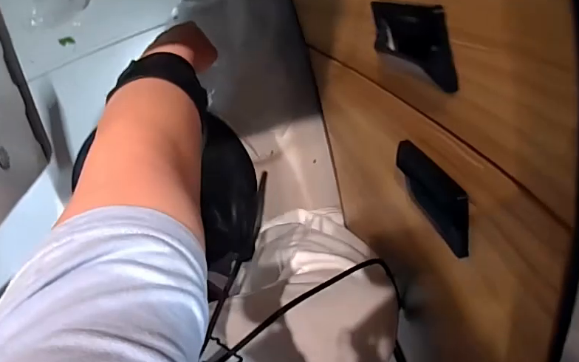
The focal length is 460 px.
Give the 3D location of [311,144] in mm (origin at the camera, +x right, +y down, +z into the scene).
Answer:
(45, -73, 913)

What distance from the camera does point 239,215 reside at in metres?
0.911

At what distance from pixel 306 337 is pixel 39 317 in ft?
0.849

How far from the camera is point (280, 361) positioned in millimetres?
348

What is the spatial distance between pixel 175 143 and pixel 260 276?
284mm

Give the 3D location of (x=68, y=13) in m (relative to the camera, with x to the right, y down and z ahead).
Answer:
(-0.372, -0.316, 0.709)

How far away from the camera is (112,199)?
0.715ft

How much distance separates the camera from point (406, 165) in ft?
1.215

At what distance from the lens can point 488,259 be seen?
0.263 metres

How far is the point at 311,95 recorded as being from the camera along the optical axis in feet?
2.680

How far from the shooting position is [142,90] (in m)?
0.304

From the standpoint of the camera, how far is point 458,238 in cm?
30.2

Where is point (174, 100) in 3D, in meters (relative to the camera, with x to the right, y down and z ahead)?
(-0.079, -0.058, 0.313)

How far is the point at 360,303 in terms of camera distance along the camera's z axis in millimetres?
399
